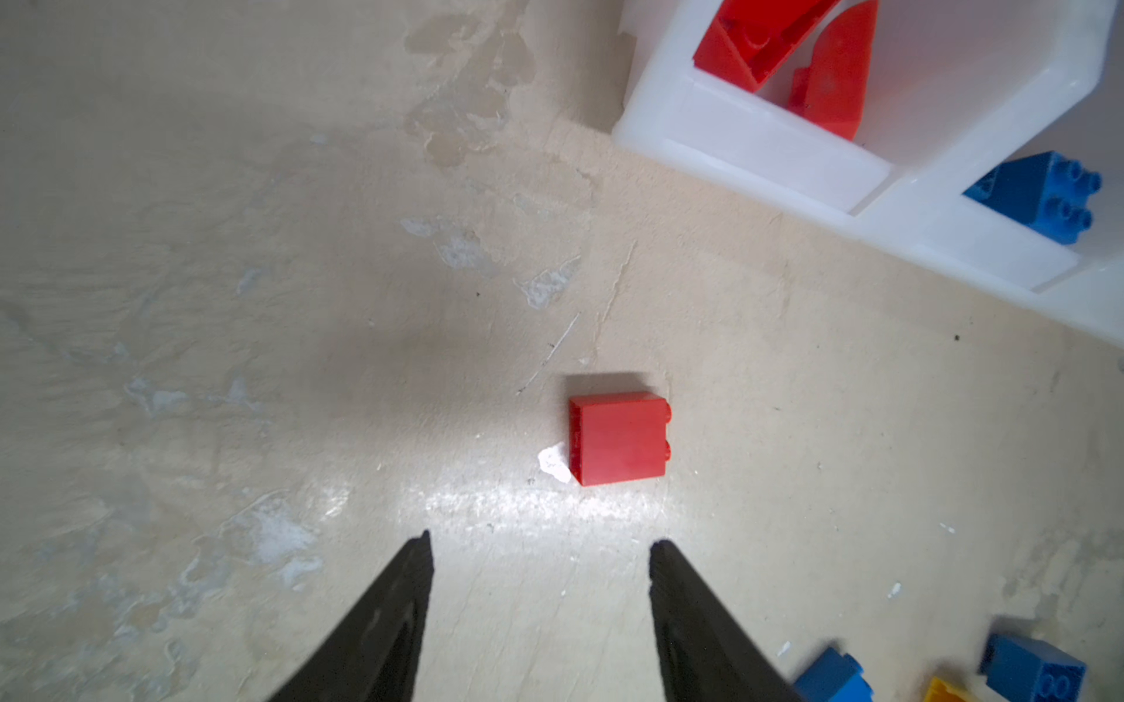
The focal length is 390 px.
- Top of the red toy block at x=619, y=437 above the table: 1.5 cm
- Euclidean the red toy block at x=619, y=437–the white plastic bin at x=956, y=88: 16.6 cm
